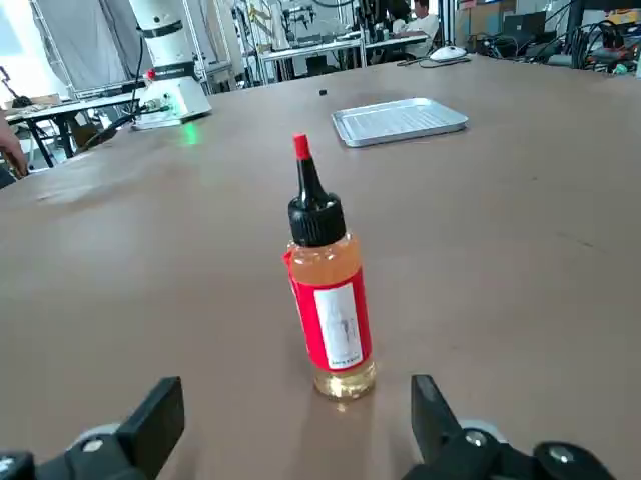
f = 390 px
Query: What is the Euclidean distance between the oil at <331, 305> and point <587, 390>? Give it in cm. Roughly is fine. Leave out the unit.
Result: 13
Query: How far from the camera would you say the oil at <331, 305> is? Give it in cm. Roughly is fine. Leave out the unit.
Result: 16
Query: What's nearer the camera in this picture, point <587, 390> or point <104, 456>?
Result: point <104, 456>
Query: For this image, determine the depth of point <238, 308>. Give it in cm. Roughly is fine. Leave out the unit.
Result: 28
